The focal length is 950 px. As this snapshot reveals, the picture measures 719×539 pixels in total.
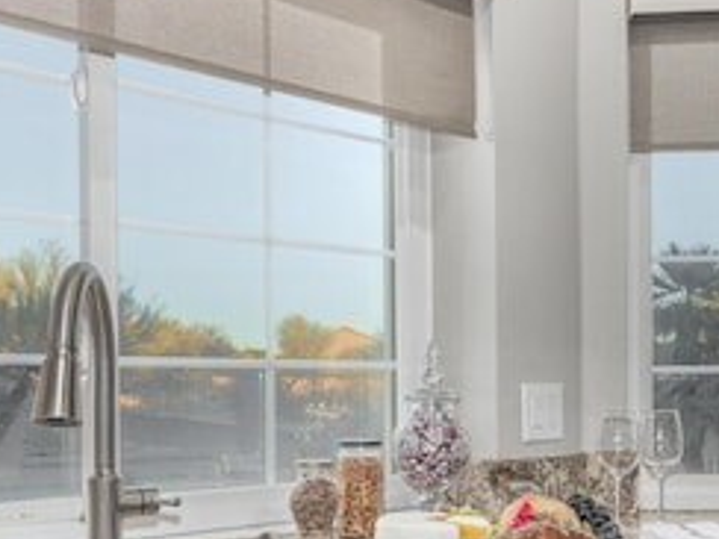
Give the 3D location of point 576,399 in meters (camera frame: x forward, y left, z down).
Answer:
(2.14, -0.50, 0.30)

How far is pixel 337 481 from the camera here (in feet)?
5.60

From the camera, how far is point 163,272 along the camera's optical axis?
1.74 m

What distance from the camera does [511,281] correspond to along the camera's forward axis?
80.7 inches

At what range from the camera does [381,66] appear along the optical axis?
1.91 metres

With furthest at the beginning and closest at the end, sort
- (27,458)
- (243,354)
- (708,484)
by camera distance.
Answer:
(708,484), (243,354), (27,458)

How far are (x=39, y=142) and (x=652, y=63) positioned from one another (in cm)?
139

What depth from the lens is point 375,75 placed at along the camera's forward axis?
190cm

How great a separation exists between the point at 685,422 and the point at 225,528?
115cm

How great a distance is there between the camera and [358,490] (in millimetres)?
1686

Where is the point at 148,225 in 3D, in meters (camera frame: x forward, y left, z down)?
(1.72, 0.37, -0.07)

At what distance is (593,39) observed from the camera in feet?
7.45

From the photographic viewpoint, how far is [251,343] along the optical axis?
6.03ft

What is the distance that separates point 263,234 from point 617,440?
2.71ft

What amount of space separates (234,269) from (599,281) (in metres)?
0.87

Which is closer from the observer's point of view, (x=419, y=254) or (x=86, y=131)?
(x=86, y=131)

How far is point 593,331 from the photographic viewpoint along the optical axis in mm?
2175

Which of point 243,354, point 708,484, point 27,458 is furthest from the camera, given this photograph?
point 708,484

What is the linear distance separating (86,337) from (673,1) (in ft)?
5.16

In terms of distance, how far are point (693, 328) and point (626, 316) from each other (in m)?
0.18

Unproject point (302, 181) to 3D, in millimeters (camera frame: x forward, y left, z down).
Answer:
(1981, 114, -172)

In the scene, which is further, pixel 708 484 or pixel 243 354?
pixel 708 484

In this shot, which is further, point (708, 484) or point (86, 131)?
point (708, 484)
